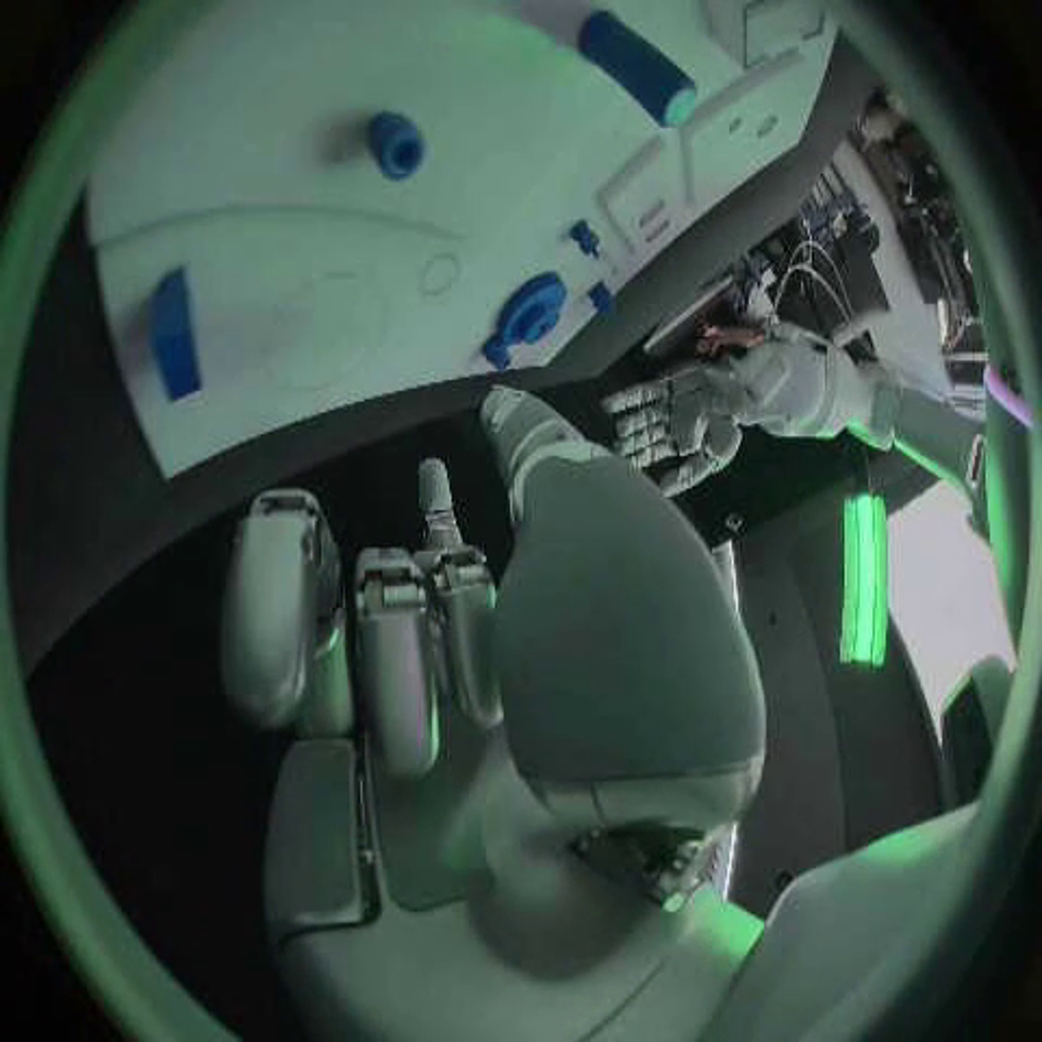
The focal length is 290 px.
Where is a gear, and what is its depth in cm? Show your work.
Pixel: (532, 315)
Endpoints: (486, 358), (562, 283)
Size in pixels = √((562 − 486)² + (358 − 283)²) = 107 px
Real size ≈ 7.6 cm
Distance from the camera = focal length × real size ÷ size in pixels = 290 × 7.6 ÷ 107 = 20.6 cm
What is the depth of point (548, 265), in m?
0.176
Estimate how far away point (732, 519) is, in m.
2.494
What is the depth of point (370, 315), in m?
0.121
